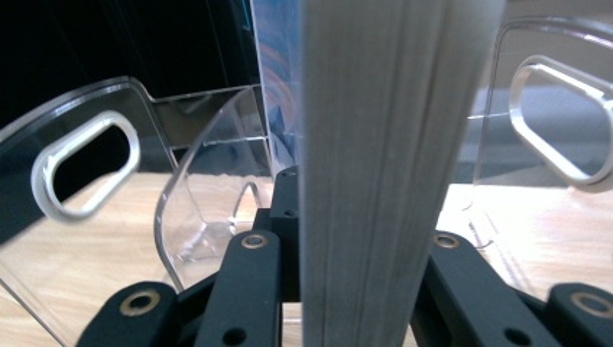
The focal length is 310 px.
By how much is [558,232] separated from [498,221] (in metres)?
0.04

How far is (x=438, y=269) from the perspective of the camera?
65 mm

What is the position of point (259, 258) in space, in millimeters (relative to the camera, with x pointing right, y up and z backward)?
(-10, -18, -69)

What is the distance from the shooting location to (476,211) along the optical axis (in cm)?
25.5

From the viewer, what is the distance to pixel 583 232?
0.22 meters

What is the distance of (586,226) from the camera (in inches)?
8.79

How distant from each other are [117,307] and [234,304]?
0.069 feet

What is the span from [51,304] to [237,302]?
28.6 centimetres

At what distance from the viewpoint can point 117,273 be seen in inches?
10.66

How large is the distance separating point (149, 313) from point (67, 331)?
9.48 inches

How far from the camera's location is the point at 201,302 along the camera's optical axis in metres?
0.07

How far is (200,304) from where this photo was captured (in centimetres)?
6.7

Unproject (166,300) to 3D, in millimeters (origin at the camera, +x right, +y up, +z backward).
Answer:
(-26, -23, -58)

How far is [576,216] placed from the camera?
23.2 centimetres

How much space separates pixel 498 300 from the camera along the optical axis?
0.06 metres

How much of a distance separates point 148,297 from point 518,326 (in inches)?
2.56

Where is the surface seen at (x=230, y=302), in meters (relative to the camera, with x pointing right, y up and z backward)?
(-0.013, -0.023, -0.056)
